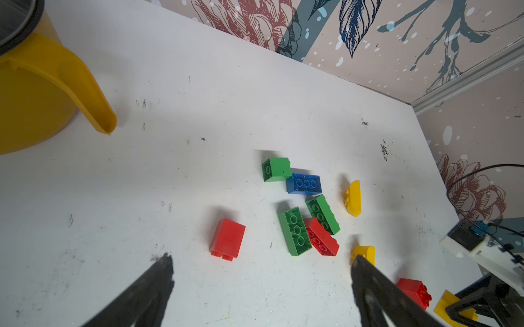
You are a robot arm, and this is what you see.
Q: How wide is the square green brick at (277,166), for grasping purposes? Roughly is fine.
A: about 48 millimeters
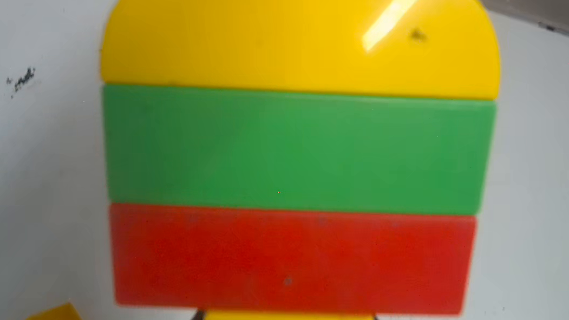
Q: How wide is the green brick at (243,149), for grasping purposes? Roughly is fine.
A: about 19 millimeters
